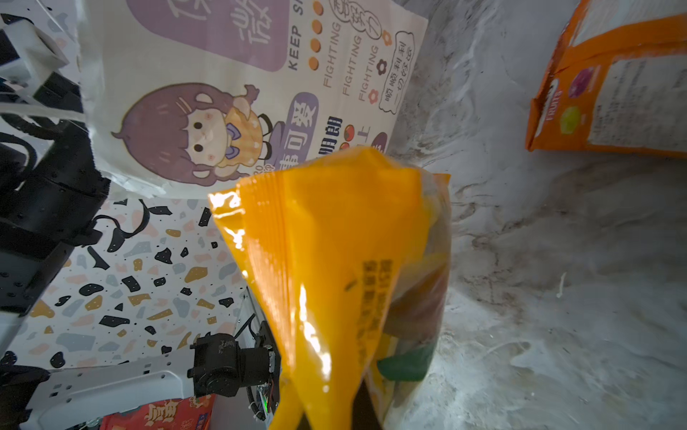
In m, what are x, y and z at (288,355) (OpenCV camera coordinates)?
(-0.013, 0.035, 0.064)

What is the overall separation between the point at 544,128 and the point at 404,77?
0.447ft

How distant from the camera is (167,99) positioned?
0.555ft

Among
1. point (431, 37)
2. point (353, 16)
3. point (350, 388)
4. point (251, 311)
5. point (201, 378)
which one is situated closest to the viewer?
point (350, 388)

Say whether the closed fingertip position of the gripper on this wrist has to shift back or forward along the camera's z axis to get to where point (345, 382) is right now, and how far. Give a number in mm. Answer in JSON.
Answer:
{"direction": "back", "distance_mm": 34}

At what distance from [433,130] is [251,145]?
8.73 inches

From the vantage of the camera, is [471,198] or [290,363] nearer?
[290,363]

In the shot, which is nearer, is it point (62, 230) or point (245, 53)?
point (245, 53)

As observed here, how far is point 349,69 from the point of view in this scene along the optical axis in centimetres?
22.2

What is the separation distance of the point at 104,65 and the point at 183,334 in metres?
0.765

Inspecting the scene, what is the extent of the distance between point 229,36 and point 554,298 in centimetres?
29.7

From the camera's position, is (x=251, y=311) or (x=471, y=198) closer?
(x=471, y=198)

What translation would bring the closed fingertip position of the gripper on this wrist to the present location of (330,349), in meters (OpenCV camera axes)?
(-0.001, -0.018, -0.033)

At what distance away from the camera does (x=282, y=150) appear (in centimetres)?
21.8

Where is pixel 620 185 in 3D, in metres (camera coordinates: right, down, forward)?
(0.192, -0.018, 0.163)

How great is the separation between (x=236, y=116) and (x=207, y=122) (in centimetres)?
2.2

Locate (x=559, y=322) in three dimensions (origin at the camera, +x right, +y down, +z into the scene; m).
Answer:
(0.158, 0.073, 0.172)

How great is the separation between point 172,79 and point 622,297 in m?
0.325

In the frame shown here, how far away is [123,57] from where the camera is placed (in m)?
0.152

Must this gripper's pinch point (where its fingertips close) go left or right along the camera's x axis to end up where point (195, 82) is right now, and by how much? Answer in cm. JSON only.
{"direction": "left", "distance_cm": 10.2}

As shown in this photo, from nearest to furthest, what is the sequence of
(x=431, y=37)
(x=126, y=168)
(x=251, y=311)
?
(x=126, y=168)
(x=431, y=37)
(x=251, y=311)

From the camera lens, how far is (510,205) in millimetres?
214

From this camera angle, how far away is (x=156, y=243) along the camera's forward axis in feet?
2.065

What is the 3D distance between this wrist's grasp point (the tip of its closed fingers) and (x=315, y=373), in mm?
36

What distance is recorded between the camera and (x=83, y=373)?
1.209 feet

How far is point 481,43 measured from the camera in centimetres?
27.7

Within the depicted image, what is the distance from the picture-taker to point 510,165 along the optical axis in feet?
0.729
